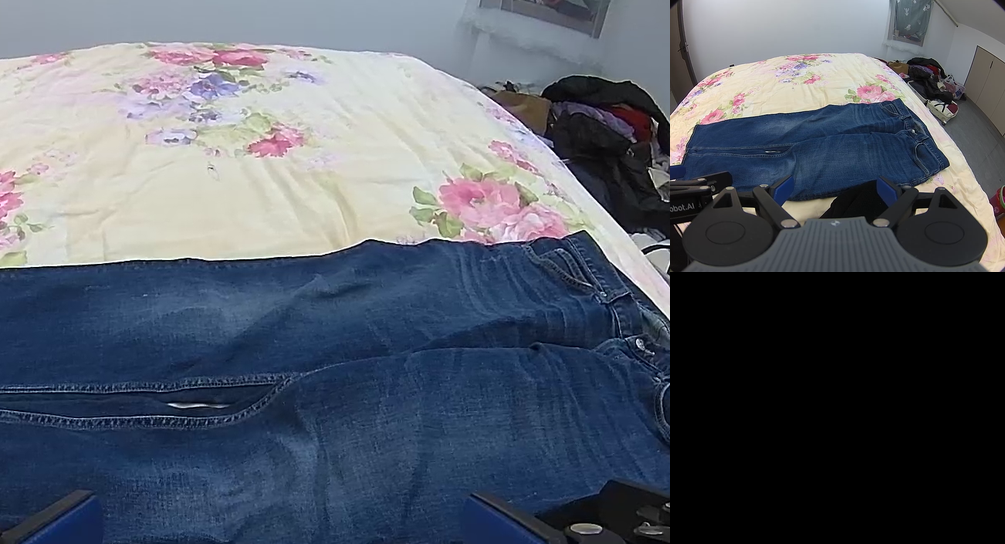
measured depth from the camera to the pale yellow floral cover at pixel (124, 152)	81.5 cm
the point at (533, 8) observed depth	265.3 cm
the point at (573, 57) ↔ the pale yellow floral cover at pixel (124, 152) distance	281.9 cm
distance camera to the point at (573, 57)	286.5 cm
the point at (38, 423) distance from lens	42.8 cm
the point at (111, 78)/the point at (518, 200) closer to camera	the point at (518, 200)
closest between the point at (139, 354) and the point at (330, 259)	the point at (139, 354)
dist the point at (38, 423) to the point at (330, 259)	37.0 cm
